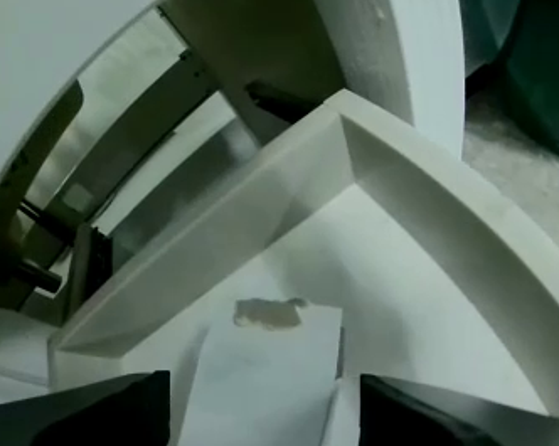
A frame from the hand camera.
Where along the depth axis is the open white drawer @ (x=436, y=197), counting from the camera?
Roughly 4 in.

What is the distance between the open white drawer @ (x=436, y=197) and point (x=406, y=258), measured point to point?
Roughly 2 in.

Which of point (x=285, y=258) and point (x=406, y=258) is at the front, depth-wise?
Point (x=406, y=258).

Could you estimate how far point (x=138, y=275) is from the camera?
Roughly 5 in.

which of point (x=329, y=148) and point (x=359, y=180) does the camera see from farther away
Point (x=359, y=180).

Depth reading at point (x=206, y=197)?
Roughly 5 in.

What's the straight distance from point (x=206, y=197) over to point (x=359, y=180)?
Roughly 4 in.

